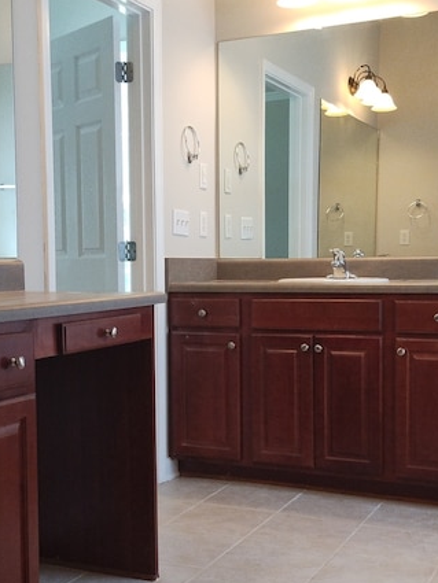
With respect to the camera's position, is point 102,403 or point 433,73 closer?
point 102,403

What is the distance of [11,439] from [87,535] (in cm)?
86

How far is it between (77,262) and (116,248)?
206mm

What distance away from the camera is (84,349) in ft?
6.66

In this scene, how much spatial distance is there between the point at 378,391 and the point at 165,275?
97 centimetres

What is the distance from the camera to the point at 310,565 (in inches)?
99.5

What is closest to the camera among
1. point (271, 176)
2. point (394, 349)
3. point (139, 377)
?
point (139, 377)

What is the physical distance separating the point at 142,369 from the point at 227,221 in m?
1.68

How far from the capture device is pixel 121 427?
7.84ft

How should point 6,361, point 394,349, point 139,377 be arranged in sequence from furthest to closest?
point 394,349 → point 139,377 → point 6,361

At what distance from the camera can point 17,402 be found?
1.77m

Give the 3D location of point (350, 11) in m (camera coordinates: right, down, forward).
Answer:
(0.55, -1.17, 3.71)

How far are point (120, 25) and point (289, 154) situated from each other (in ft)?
3.03

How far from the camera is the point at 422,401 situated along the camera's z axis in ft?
10.3

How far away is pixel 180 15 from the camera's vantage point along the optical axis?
12.0ft

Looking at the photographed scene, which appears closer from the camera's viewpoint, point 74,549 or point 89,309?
point 89,309

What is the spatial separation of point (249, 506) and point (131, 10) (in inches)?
76.6

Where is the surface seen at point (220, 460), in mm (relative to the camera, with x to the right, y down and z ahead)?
(4, 689, 3502)

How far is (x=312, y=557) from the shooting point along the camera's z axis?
2.60m

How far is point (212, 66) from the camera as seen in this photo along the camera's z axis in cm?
397

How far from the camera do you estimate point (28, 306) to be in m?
1.74

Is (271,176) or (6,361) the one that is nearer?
(6,361)

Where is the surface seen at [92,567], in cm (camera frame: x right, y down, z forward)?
(-37, 81, 249)
